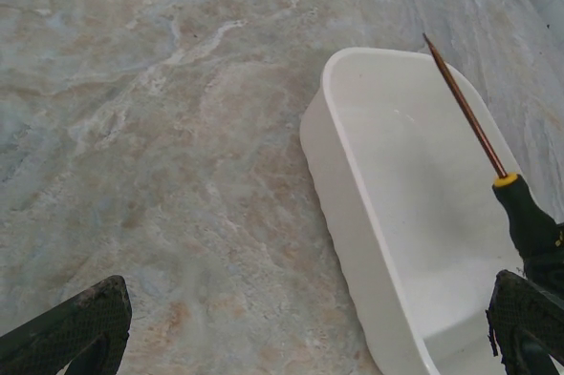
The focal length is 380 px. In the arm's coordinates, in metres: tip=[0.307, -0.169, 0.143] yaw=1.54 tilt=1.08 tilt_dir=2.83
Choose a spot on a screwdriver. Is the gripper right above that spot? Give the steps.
Screwdriver: at (536, 235)
Spot straight below the gripper: (194, 341)
Offset right in the image ≈ 0.164 m
Offset up in the image ≈ 0.053 m
Image right, in the arm's axes = (cos(yaw), sin(yaw)) = (cos(1.54), sin(1.54)) = (0.031, 1.000)
Image up, in the arm's axes = (-sin(yaw), cos(yaw)) = (-1.000, 0.031)
Move = offset right · image right + offset up · image up = 0.164 · (0.031, 1.000) + 0.053 · (-1.000, 0.031) = (-0.048, 0.166) m
New position = tip + move = (0.307, -0.169) + (-0.048, 0.166) = (0.259, -0.003) m
Distance to move = √((-0.048)² + 0.166²) = 0.173 m
Lined up (within 0.02 m)? 0.173 ≥ 0.02, so no
